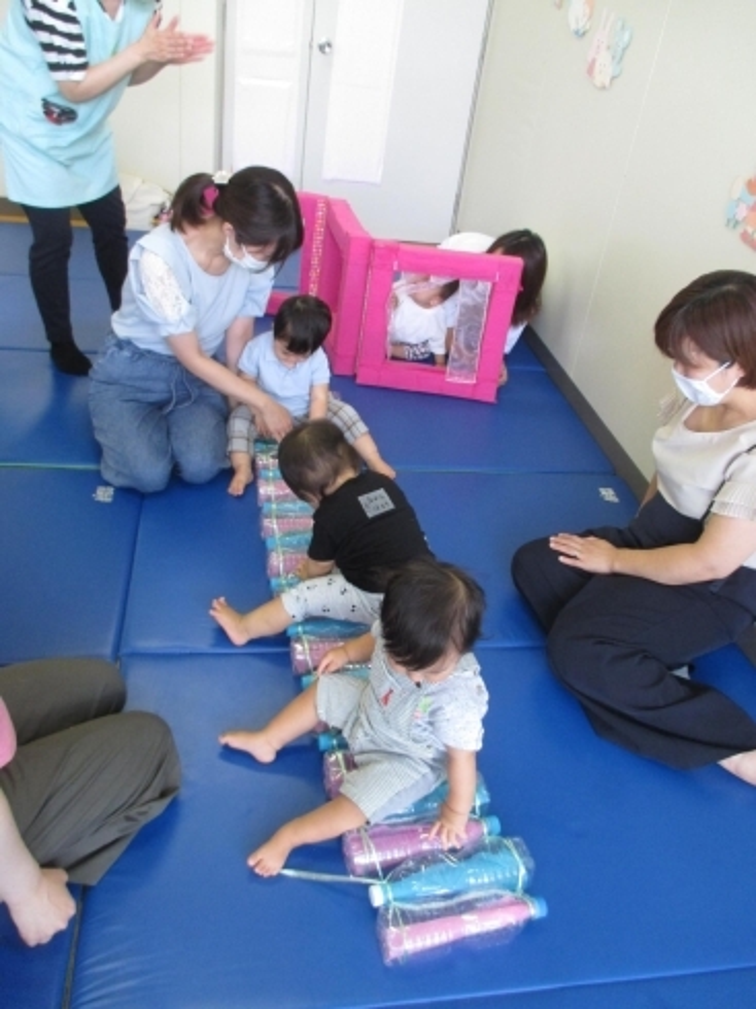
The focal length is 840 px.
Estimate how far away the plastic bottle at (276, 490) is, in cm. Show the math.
Edge pixels: (257, 500), (298, 498)
Real size ~ 11.6 cm
Size in pixels = sqrt((298 - 257)**2 + (500 - 498)**2) = 41 px
Depth = focal length * real size / size in pixels = 840 * 11.6 / 41 = 237.7 cm
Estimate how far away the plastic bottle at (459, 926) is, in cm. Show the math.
Edge pixels: (381, 945), (544, 900)
Real size ~ 28.5 cm
Size in pixels = sqrt((544 - 381)**2 + (945 - 900)**2) = 169 px
Depth = focal length * real size / size in pixels = 840 * 28.5 / 169 = 141.7 cm
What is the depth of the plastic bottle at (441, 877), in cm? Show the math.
Edge pixels: (368, 888), (533, 869)
Real size ~ 29.4 cm
Size in pixels = sqrt((533 - 368)**2 + (888 - 869)**2) = 166 px
Depth = focal length * real size / size in pixels = 840 * 29.4 / 166 = 148.8 cm
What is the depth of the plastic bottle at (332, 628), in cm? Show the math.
Edge pixels: (287, 628), (368, 628)
Real size ~ 18.6 cm
Size in pixels = 368 - 287 = 81 px
Depth = focal length * real size / size in pixels = 840 * 18.6 / 81 = 192.9 cm
